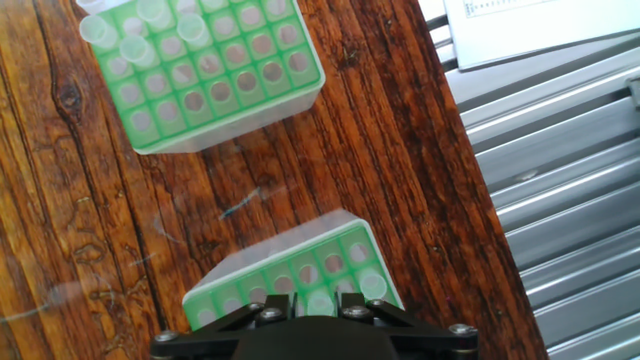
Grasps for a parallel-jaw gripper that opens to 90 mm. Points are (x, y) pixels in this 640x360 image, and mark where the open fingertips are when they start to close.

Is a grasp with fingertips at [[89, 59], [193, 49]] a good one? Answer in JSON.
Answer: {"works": false, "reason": "blocked"}

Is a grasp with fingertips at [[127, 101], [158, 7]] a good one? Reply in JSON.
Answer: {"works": true}

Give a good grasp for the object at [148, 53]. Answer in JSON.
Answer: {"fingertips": [[124, 80], [159, 27]]}

